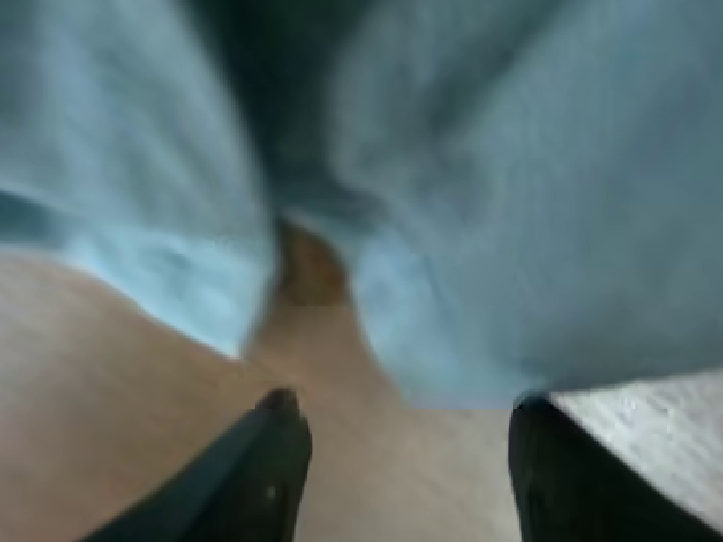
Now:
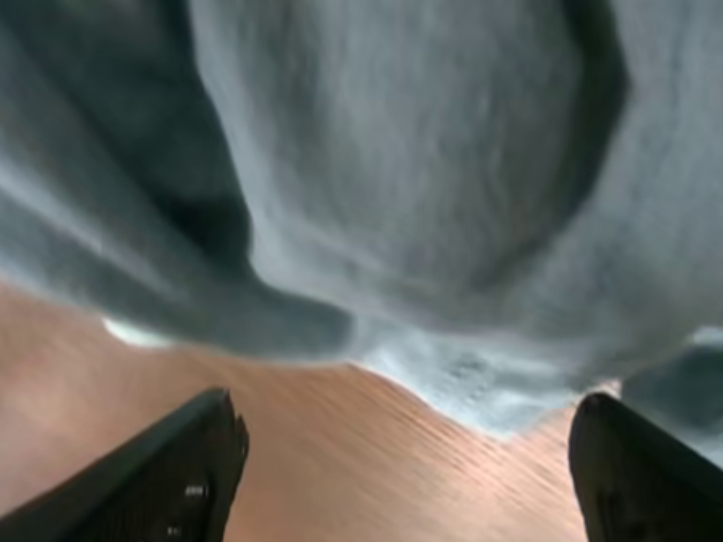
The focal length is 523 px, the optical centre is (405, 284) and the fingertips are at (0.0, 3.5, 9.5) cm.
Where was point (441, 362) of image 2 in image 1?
[136, 256]
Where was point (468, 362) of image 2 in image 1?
[165, 257]
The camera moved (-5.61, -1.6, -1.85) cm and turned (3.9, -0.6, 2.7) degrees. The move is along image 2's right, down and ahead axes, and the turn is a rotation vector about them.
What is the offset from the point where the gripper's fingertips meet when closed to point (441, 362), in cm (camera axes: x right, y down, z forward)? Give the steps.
Same point in image 1: (136, 256)
Lens distortion: small
With the camera's turn undone = (136, 256) rotated by (-3.9, 0.6, -2.7) degrees = (143, 304)
Shift in x = 143 - 441 = -298 px
Pixels from centre = 143 - 405 = -262 px
Depth = (focal length * move right - pixels from centre * move ahead) / shift = (523 * (-5.61) - (-262) * (-1.85)) / (-298) = (-2934.03 - 484.7) / (-298) = -3418.73 / (-298) = 11.5 cm
Right of the camera = (x - centre x) * depth / focal length = (441 - 405) * 11.5 / 523 = 0.8 cm
Down from the camera = (y - centre y) * depth / focal length = (362 - 284) * 11.5 / 523 = 1.7 cm
From the fingertips = (right, down, depth) - fingertips = (0.8, 1.7, 11.5) - (0.0, 3.5, 9.5) = (0.8, -1.8, 2.0) cm
Between the fingers? no
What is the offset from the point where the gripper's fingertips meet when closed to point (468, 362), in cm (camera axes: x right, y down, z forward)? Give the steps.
Same point in image 1: (165, 257)
Lens distortion: small
With the camera's turn undone = (165, 257) rotated by (-3.9, 0.6, -2.7) degrees = (172, 304)
Shift in x = 172 - 468 = -296 px
Pixels from centre = 172 - 405 = -233 px
Depth = (focal length * move right - pixels from centre * move ahead) / shift = (523 * (-5.61) - (-233) * (-1.85)) / (-296) = (-2934.03 - 431.05) / (-296) = -3365.08 / (-296) = 11.4 cm
Right of the camera = (x - centre x) * depth / focal length = (468 - 405) * 11.4 / 523 = 1.4 cm
Down from the camera = (y - centre y) * depth / focal length = (362 - 284) * 11.4 / 523 = 1.7 cm
From the fingertips = (right, down, depth) - fingertips = (1.4, 1.7, 11.4) - (0.0, 3.5, 9.5) = (1.4, -1.8, 1.9) cm
Between the fingers? no
